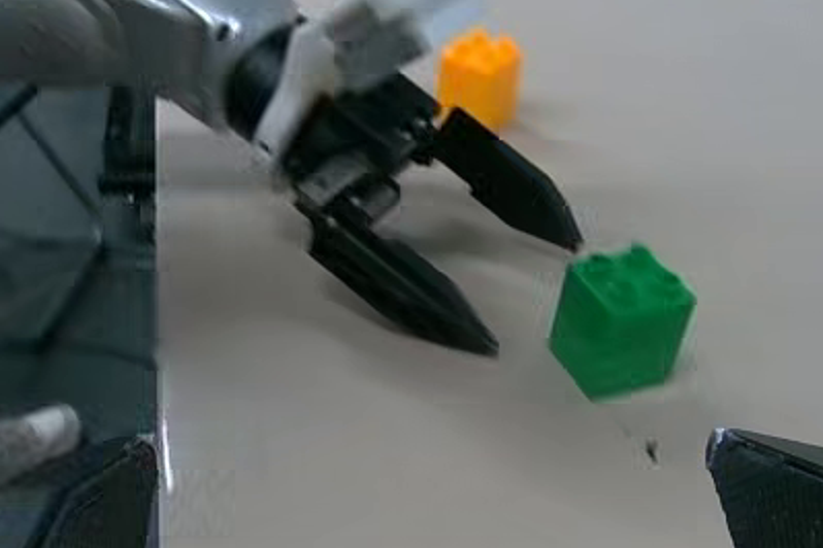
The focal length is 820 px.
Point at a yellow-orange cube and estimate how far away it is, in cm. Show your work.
Position in the image: (479, 62)
Endpoints: (440, 75), (516, 83)
Apparent span = √((516 - 440)² + (83 - 75)²) = 76 px
Physical span ≈ 3.7 cm
Depth = focal length × physical span / apparent span = 820 × 3.7 / 76 = 39.9 cm
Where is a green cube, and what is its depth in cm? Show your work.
Position in the image: (626, 310)
Endpoints: (593, 398), (643, 248)
Apparent span = √((643 - 593)² + (398 - 248)²) = 158 px
Physical span ≈ 5.1 cm
Depth = focal length × physical span / apparent span = 820 × 5.1 / 158 = 26.5 cm
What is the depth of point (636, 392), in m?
0.270
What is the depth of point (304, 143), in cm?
28.8
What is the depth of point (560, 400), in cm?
26.7
